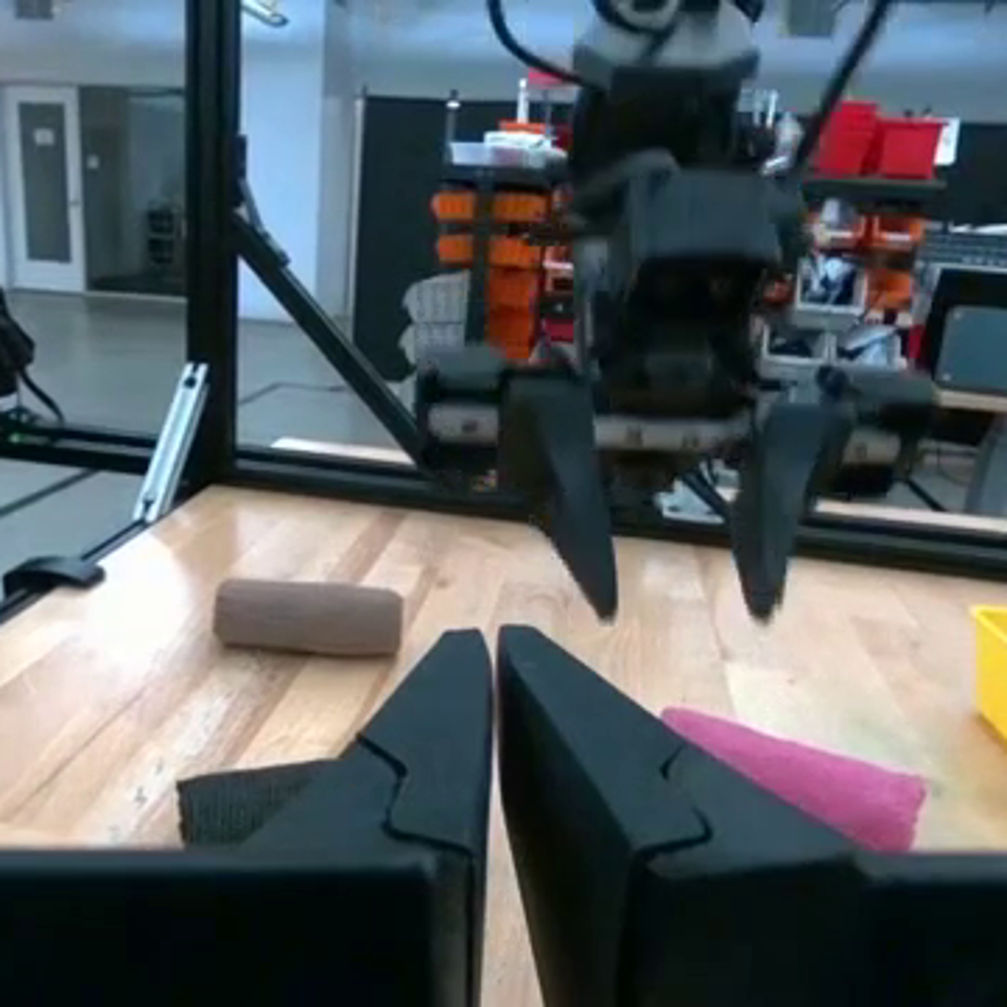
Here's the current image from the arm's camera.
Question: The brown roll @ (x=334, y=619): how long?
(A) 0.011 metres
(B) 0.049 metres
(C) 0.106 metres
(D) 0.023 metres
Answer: C

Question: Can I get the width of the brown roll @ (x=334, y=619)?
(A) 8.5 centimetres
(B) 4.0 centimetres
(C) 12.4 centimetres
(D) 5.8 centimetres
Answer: B

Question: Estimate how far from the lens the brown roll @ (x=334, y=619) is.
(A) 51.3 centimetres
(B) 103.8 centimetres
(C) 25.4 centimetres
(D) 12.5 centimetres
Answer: A

